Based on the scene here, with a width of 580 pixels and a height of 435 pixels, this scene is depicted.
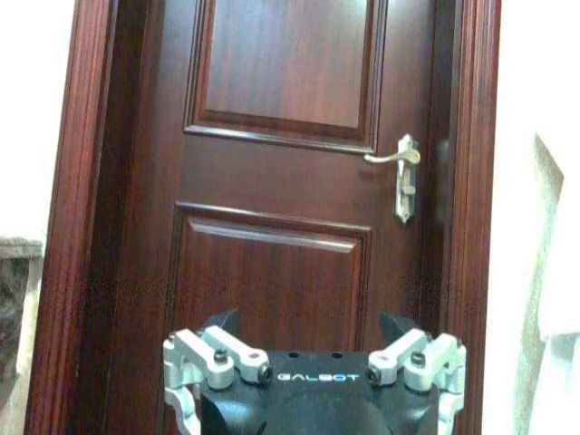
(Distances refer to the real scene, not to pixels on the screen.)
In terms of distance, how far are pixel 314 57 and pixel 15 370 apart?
0.747 m

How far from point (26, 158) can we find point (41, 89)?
0.385 feet

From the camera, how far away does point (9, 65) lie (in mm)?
642

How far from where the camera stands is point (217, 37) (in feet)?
2.216

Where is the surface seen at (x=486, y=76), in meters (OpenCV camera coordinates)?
(0.359, -0.202, 0.544)

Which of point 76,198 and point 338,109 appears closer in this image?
point 76,198

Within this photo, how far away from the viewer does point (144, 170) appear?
2.159 ft

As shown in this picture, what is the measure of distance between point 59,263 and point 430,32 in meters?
0.850

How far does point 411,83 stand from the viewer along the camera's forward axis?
663 mm

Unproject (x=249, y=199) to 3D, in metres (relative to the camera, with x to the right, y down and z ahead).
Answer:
(-0.099, -0.036, 0.655)

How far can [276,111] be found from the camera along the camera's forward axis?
0.664m

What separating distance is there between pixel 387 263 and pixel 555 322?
0.301 meters

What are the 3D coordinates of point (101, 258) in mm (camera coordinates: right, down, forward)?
(-387, 57, 585)

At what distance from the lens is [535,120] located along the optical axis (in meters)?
0.553

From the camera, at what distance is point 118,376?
0.634 metres

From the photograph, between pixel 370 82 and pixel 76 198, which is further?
pixel 370 82

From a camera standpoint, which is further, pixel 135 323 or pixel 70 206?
pixel 135 323

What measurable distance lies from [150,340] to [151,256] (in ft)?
0.448

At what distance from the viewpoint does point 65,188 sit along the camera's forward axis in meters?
0.544

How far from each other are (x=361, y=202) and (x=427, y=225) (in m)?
0.144

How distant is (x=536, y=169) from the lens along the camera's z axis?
54.8 cm
